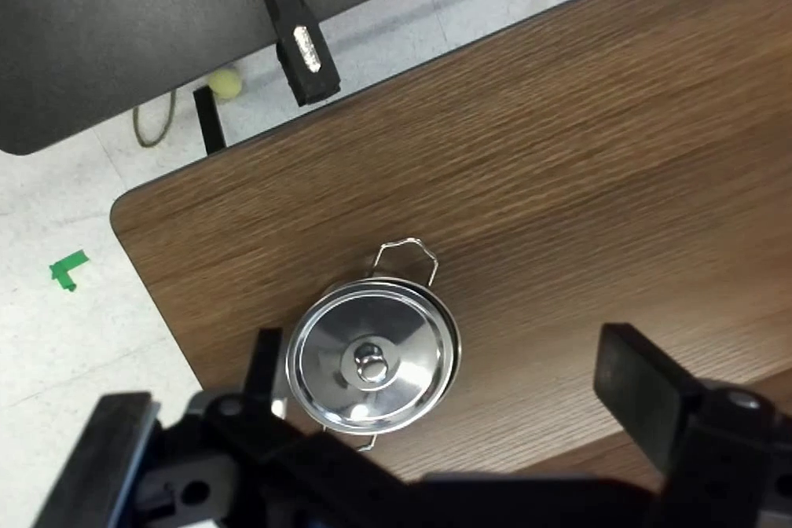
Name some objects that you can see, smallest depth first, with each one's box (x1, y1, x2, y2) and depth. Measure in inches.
- silver metal pot: [285, 238, 461, 451], 13.9 in
- yellow round object: [207, 68, 242, 99], 38.9 in
- green tape: [50, 250, 89, 292], 42.6 in

